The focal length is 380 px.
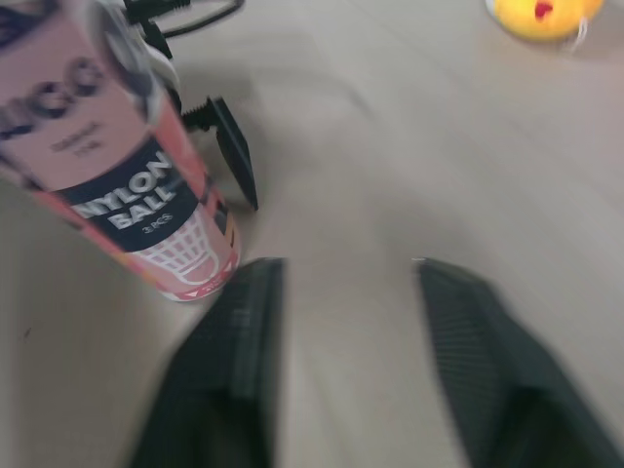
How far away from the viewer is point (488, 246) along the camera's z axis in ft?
0.630

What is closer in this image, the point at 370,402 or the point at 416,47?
the point at 370,402

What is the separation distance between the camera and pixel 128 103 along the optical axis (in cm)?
11.3

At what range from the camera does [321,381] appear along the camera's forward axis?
0.540 feet

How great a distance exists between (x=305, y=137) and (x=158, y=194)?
137mm

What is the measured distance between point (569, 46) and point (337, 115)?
0.164 m

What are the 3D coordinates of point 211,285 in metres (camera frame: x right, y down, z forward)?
(-0.051, 0.026, 0.194)

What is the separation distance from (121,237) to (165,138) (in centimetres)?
4.1

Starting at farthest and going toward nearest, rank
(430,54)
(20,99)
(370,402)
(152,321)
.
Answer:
(430,54), (152,321), (370,402), (20,99)

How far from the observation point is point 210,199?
16.8cm

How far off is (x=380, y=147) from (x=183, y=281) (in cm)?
14.2

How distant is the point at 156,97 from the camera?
0.124m

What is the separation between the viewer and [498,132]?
234mm

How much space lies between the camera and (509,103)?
0.246 m

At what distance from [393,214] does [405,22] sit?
0.623 ft

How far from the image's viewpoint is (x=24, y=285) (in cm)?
22.2

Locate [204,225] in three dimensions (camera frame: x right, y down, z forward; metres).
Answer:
(-0.047, -0.004, 0.168)

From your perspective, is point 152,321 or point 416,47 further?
point 416,47

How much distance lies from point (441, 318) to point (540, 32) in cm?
26.1

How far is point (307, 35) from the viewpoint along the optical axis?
0.317m

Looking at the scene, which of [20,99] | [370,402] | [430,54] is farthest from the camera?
[430,54]

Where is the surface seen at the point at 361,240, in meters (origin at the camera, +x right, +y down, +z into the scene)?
(0.026, 0.003, 0.206)

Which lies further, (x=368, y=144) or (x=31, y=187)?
(x=368, y=144)
